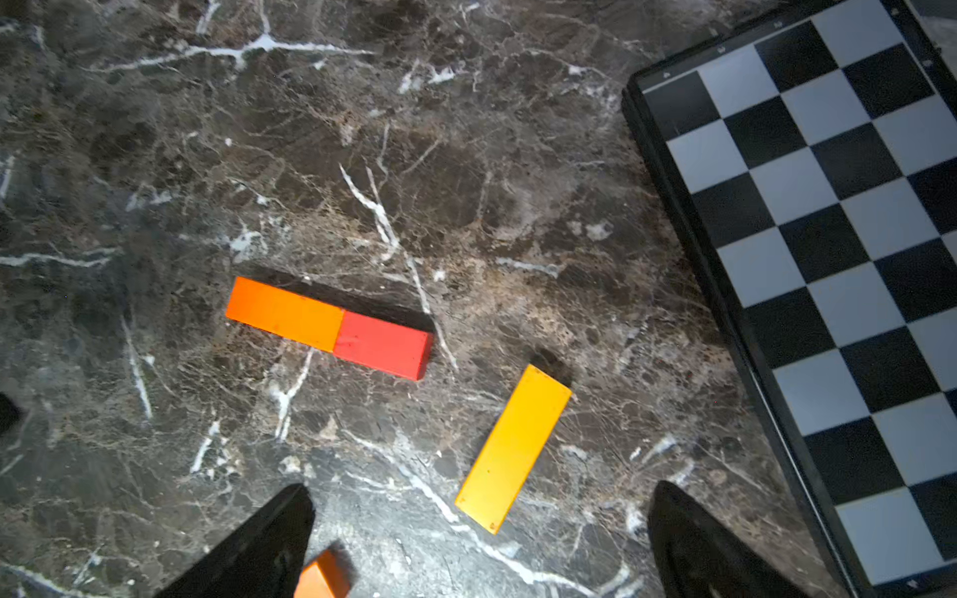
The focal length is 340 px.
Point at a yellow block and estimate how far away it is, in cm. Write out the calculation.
Position in the image: (512, 447)
Opposite edges: (474, 519), (550, 377)
Apparent size = sqrt((550 - 474)**2 + (519 - 377)**2) = 161 px
Actual size ~ 9.0 cm
Distance from the camera = focal length * actual size / apparent size = 340 * 9.0 / 161 = 19.0 cm
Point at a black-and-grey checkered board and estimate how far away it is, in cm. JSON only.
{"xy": [828, 208], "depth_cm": 17.5}
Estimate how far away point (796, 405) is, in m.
0.167
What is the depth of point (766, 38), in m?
0.191
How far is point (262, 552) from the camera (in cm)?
7.5
